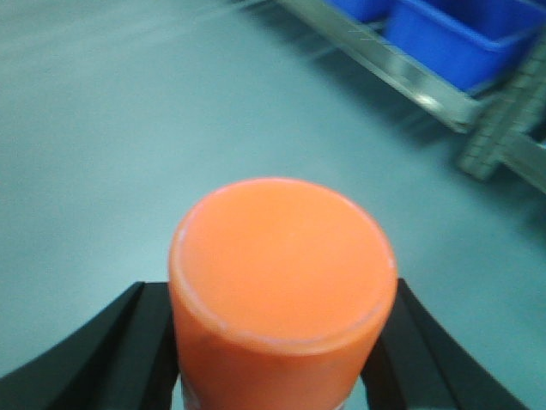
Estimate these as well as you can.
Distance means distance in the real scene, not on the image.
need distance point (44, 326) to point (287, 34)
1.723 m

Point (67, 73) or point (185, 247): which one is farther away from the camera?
point (67, 73)

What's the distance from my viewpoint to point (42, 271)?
0.995 m

